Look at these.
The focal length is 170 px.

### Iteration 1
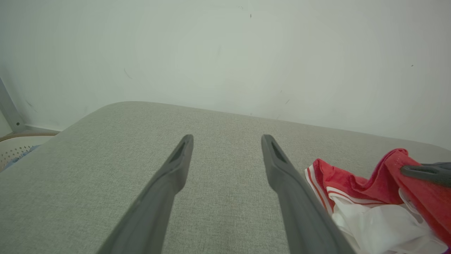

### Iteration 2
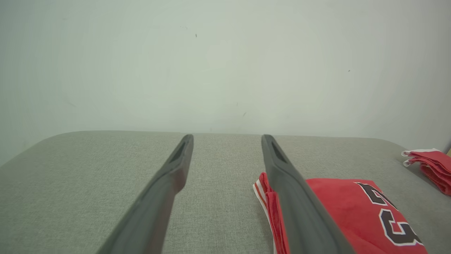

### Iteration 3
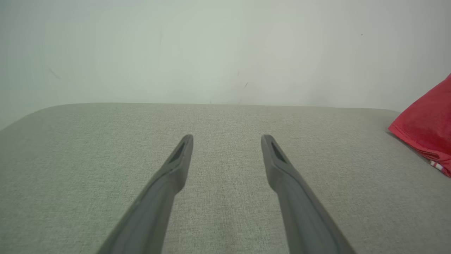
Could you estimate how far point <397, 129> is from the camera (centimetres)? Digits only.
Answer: 33.9
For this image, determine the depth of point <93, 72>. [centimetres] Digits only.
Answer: 49.2
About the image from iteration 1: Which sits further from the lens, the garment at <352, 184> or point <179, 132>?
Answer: point <179, 132>
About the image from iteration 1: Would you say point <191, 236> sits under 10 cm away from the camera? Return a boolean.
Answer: False
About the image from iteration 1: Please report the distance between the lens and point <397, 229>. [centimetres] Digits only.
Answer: 17.2
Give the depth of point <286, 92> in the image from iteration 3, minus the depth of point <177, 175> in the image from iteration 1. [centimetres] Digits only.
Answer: 53.7
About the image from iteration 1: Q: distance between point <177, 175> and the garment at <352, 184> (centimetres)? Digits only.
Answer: 25.3
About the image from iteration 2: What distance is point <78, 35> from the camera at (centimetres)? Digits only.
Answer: 46.9
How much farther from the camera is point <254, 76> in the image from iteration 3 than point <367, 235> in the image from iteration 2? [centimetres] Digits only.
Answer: 38.7
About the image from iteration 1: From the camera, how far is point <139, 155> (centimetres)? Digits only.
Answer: 27.8
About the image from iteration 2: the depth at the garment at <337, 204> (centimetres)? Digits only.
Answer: 20.6
